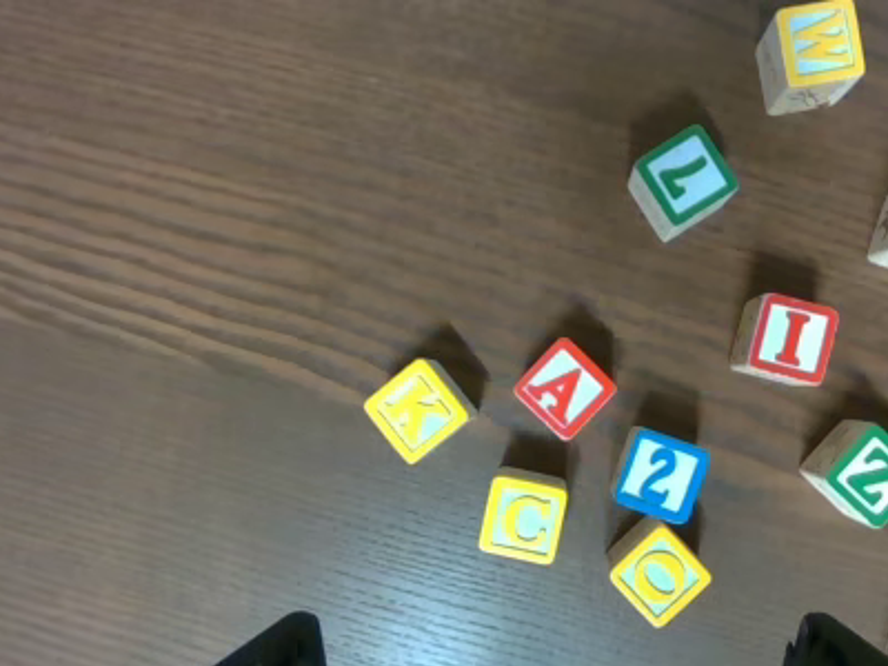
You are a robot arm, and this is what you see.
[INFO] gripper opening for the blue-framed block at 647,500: 3.2 cm
